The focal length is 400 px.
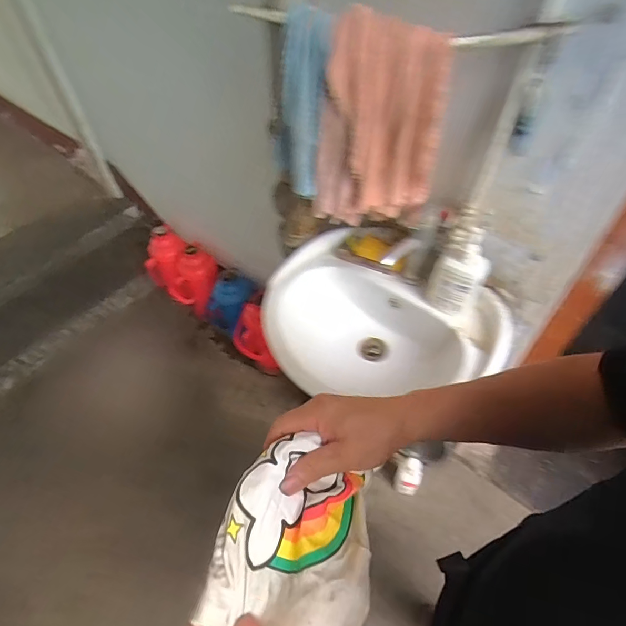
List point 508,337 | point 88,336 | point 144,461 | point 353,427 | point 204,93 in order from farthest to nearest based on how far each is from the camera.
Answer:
point 88,336 > point 144,461 > point 204,93 > point 508,337 > point 353,427

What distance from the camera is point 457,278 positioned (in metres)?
0.79

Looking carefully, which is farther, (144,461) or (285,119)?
(144,461)

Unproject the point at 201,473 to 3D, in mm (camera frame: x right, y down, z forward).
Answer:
(-403, 583, 1450)

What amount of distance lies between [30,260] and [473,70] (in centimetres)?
205.6

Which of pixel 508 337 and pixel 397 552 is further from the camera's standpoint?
pixel 397 552

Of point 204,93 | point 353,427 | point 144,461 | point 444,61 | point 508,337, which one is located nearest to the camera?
point 353,427

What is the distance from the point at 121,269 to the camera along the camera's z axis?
6.690ft

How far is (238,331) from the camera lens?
152.6cm

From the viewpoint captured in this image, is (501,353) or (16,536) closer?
(501,353)

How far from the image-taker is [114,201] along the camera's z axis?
210.2 centimetres

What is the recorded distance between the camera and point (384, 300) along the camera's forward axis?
924mm

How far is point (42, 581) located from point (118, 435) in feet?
1.47

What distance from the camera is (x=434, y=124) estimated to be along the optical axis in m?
0.65

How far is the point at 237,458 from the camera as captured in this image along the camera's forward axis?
4.840 feet

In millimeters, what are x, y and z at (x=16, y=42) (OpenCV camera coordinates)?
(-1122, -1022, 1560)

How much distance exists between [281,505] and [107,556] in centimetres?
126.5

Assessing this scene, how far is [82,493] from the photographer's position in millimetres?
1325

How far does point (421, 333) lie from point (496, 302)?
171mm

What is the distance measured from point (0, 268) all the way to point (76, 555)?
1.32 m

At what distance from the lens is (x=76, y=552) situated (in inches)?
48.26

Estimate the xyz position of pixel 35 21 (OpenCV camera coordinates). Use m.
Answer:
(-0.984, -1.031, 1.464)

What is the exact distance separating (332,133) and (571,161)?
1.285 feet
